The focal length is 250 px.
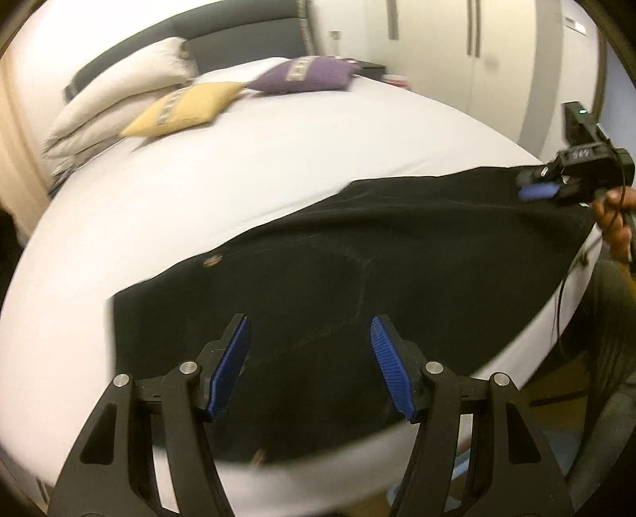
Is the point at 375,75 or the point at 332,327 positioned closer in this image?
the point at 332,327

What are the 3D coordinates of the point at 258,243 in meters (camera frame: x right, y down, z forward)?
(-0.052, -0.017, 0.244)

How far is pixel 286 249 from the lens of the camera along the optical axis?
9.25 inches

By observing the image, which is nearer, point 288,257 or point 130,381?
point 130,381

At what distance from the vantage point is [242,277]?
0.708 ft

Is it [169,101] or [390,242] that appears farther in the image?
[169,101]

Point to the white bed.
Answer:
(239, 179)

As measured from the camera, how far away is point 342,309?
18.8 cm

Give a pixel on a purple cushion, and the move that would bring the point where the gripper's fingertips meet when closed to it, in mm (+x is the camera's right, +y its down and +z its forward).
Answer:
(306, 74), offset (-11, -758, 617)

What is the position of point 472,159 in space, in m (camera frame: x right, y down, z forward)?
(0.321, -0.198, 0.372)

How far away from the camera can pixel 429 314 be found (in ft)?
0.573

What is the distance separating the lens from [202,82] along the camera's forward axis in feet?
3.521

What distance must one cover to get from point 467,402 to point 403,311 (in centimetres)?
11.9

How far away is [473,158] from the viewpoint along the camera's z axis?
374 mm

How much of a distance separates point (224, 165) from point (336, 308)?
390 millimetres

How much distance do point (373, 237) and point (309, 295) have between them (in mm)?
88

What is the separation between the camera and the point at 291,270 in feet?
0.717

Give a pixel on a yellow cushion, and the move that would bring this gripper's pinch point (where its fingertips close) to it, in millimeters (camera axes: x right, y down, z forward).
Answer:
[187, 107], offset (-416, -553, 504)

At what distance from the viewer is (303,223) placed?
9.82 inches

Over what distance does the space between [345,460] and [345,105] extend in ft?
2.518
